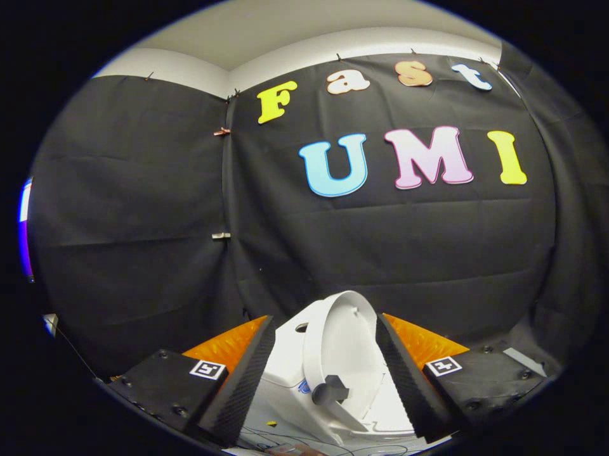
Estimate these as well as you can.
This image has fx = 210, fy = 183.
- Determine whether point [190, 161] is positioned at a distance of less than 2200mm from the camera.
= Yes
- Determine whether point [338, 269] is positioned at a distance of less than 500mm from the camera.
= No
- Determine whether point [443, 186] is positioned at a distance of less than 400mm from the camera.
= No
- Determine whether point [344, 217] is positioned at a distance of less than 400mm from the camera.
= No
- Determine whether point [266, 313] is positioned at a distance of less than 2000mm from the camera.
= Yes
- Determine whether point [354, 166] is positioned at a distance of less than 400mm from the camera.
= No
